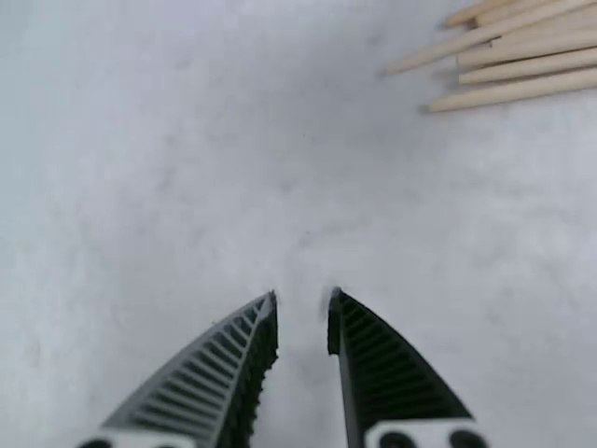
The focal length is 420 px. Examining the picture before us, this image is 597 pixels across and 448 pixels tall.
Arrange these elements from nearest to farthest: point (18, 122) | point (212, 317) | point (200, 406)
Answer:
point (200, 406) → point (212, 317) → point (18, 122)

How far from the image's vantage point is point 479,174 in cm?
13.8

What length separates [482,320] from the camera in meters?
0.129

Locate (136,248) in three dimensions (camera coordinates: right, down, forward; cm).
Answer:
(-6.7, 1.0, 17.4)

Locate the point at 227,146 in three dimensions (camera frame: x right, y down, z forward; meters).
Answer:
(-0.029, -0.032, 0.172)

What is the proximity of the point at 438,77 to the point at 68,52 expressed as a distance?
18.0 centimetres

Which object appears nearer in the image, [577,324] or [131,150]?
[577,324]

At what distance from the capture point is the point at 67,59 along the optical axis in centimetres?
21.2

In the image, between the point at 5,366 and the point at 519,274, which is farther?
the point at 5,366

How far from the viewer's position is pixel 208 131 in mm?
176

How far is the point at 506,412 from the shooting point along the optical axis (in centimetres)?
12.2

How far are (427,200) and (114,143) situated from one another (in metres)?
0.139

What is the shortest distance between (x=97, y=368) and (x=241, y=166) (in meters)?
0.098

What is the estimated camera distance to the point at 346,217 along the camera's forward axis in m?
0.149

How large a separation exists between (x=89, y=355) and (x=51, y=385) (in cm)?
2.1

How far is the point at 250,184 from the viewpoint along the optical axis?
0.164 meters

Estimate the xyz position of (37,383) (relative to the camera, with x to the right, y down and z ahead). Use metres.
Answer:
(-0.108, 0.066, 0.175)

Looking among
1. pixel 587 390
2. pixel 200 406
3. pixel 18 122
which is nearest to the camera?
pixel 200 406

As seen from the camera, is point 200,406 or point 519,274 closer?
point 200,406

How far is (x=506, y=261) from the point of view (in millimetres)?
130

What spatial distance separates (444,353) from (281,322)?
5.4cm

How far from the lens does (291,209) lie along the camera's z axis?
0.156 m

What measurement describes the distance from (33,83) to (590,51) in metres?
0.244
